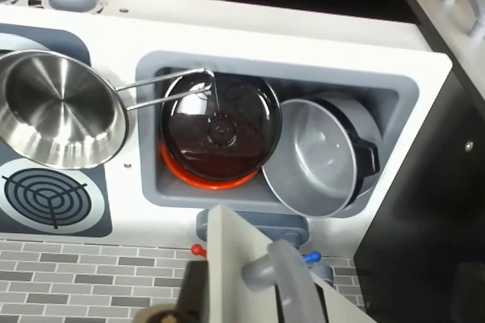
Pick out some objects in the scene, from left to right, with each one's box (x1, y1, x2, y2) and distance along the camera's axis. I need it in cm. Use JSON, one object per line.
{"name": "orange pot", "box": [159, 142, 258, 190], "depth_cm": 48.8}
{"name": "dark glass pot lid", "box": [160, 73, 281, 181], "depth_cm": 44.3}
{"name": "grey cooking pot", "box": [262, 92, 385, 218], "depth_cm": 50.1}

